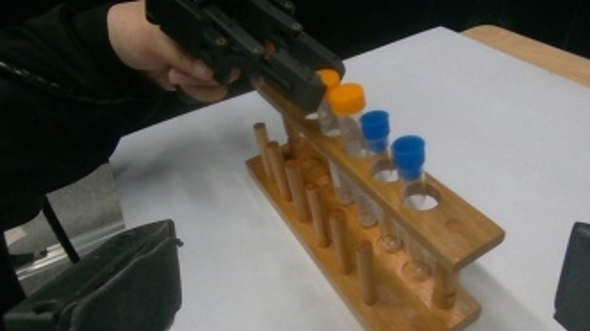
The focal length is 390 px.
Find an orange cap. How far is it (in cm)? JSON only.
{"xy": [348, 93], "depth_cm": 22.7}
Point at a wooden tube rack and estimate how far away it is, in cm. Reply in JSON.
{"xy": [412, 312], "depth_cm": 24.5}
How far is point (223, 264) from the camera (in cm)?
31.1
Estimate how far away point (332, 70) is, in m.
0.25
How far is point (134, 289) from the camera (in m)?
0.07
